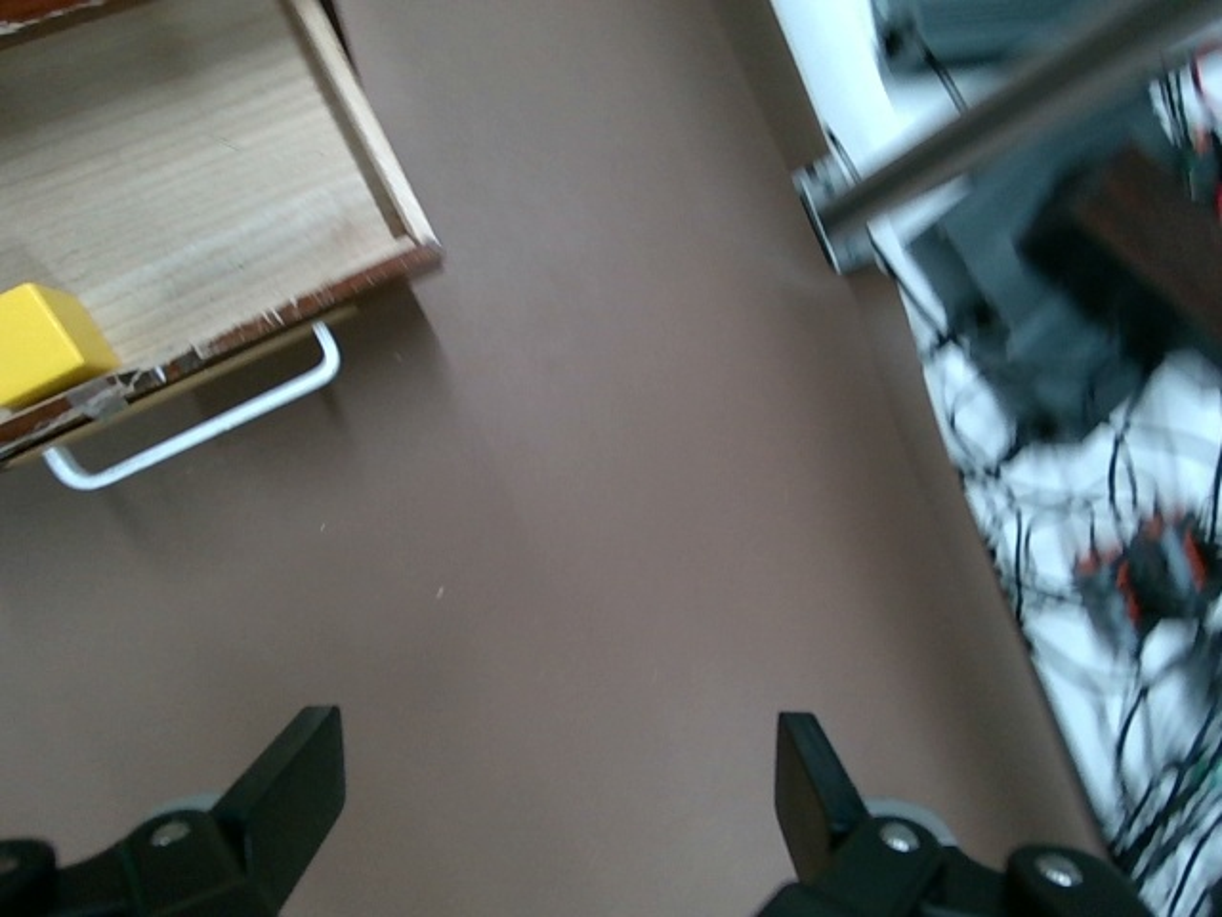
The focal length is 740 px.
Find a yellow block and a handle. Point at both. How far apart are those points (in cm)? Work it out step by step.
Yellow block: at (52, 348), depth ≈ 37.5 cm
Handle: at (107, 478), depth ≈ 48.1 cm
Difference in the image plane ≈ 8.2 cm
Depth difference = 48.1 - 37.5 = 10.6 cm
Distance = √(difference in the image plane² + depth difference²) = √(8.2² + 10.6²) = 13.4 cm
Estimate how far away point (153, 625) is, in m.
0.548
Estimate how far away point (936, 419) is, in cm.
67.3
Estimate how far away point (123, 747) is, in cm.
54.5
